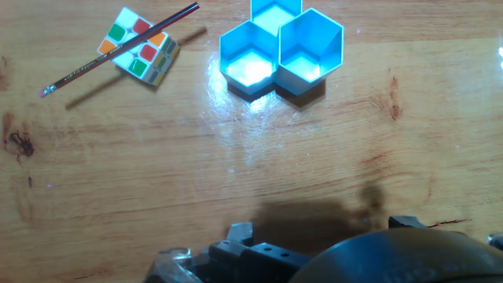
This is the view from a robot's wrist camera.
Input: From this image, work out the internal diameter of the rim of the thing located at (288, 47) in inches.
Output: 2.2 inches.
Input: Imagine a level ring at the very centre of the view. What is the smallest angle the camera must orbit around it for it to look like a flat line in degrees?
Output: 88°.
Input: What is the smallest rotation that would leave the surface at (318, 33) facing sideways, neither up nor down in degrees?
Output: 1°.
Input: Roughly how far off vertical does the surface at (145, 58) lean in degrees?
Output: 88°.
